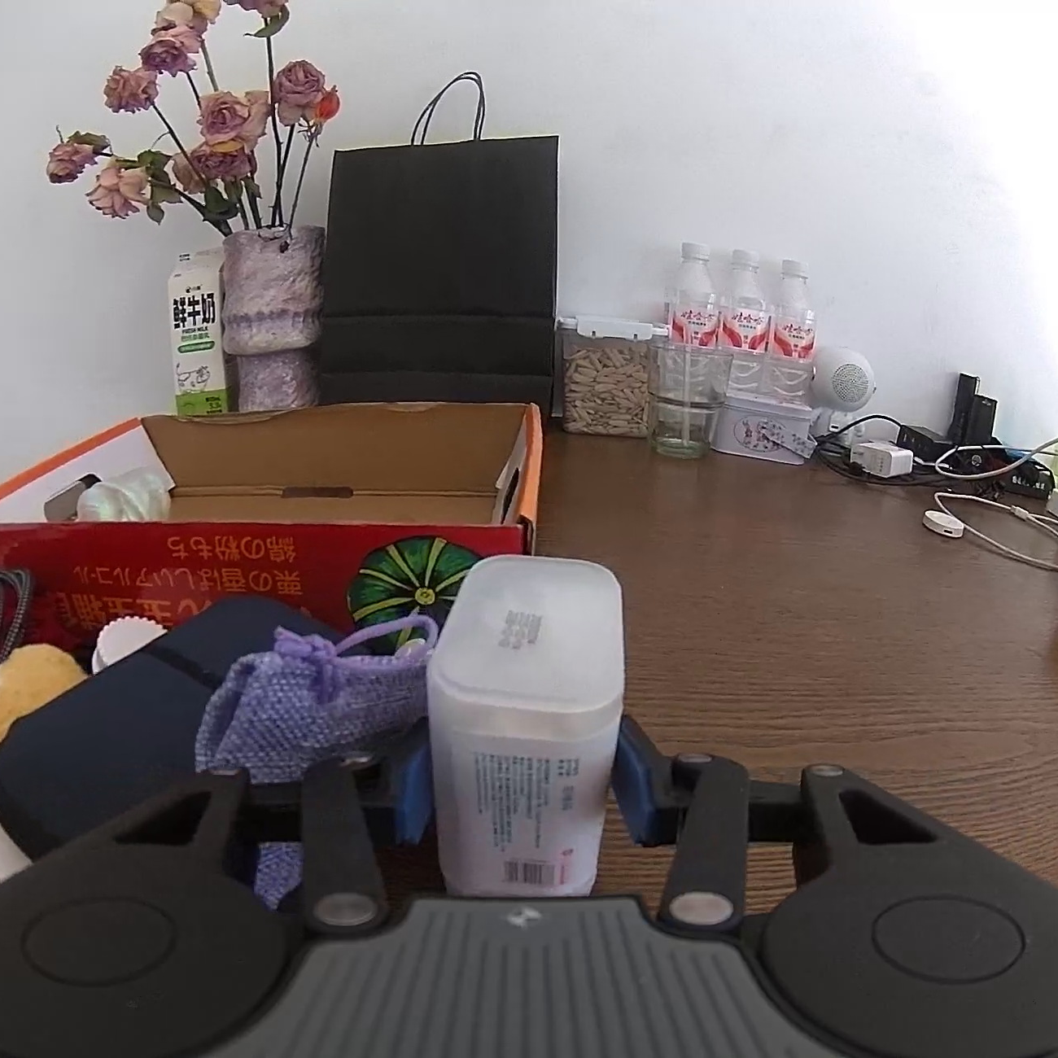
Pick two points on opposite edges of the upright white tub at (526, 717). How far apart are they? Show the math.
Actual span ≈ 3.4 cm
Edges: (429, 725), (618, 725)
Span in the image = 618 - 429 = 189 px
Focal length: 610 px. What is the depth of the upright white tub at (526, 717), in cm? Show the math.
Distance = focal length * actual span / span in the image = 610 * 3.4 / 189 = 11.0 cm
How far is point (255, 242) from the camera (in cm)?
53.5
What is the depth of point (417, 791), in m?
0.100
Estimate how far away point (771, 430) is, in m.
0.576
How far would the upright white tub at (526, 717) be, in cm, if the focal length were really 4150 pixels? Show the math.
Distance = focal length * actual span / span in the image = 4150 * 3.4 / 189 = 74.7 cm
